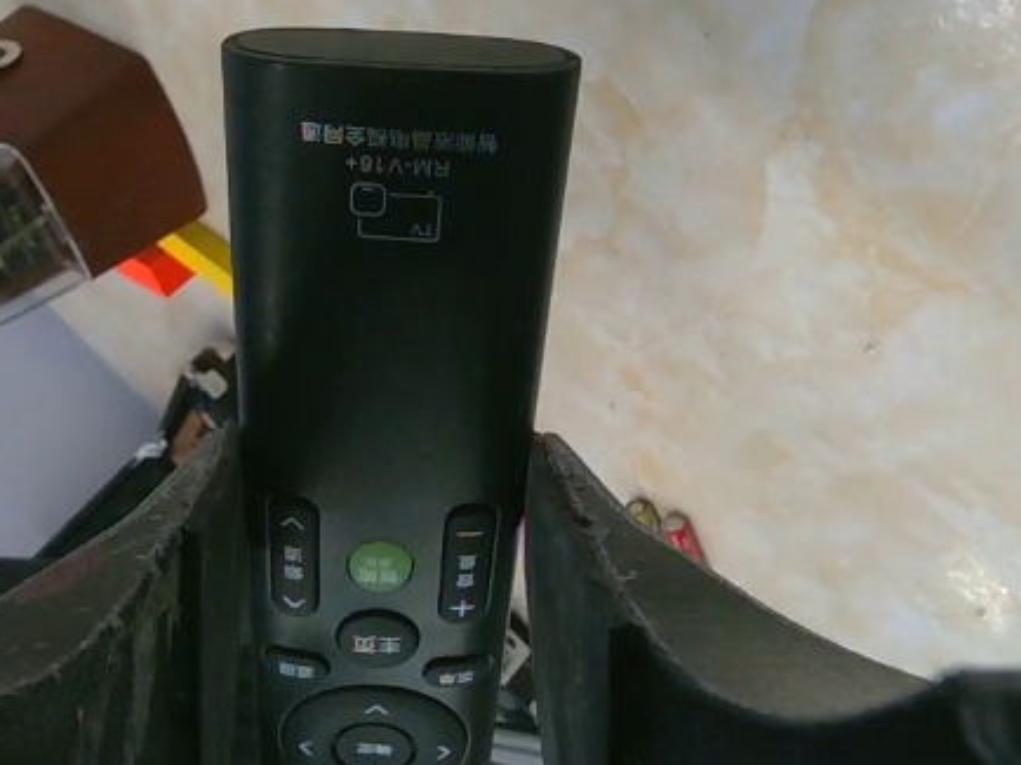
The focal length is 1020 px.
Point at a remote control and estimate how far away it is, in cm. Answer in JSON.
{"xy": [394, 130], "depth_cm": 11.1}
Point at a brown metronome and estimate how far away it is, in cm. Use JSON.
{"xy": [19, 180], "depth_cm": 41.8}
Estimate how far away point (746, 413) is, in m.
0.316
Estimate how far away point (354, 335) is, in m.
0.123
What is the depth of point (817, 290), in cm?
26.1
